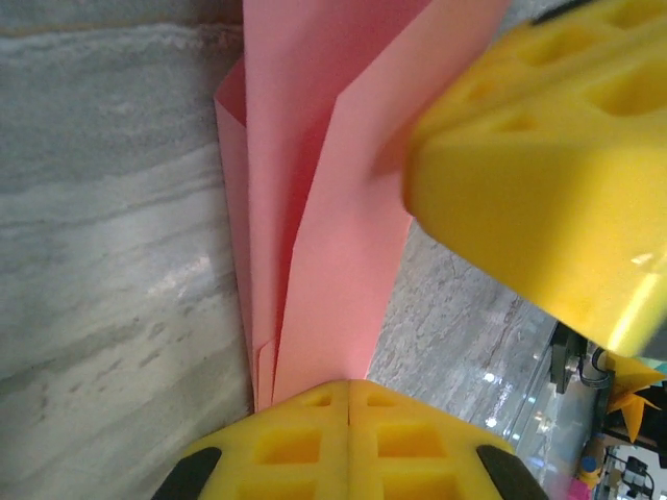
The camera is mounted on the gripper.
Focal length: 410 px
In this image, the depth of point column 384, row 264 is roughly three inches.
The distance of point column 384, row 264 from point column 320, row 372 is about one inch.
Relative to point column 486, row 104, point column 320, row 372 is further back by one inch.
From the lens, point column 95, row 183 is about two inches away.
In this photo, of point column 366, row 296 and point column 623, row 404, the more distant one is point column 623, row 404.
